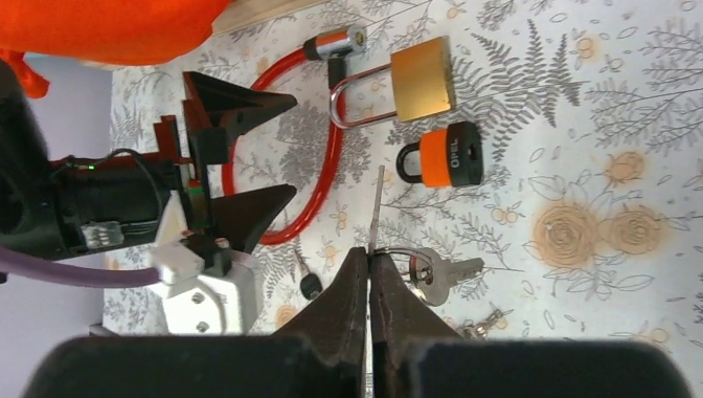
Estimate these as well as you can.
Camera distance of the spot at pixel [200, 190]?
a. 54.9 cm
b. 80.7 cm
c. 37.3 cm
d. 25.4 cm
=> d
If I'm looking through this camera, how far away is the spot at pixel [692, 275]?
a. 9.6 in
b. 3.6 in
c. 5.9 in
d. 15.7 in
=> a
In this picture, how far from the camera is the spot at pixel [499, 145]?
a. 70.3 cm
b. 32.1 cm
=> b
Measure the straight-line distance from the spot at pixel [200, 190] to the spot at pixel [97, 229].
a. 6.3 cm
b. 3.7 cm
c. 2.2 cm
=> a
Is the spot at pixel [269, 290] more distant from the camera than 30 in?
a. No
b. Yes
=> a
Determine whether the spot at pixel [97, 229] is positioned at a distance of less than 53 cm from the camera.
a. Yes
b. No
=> a
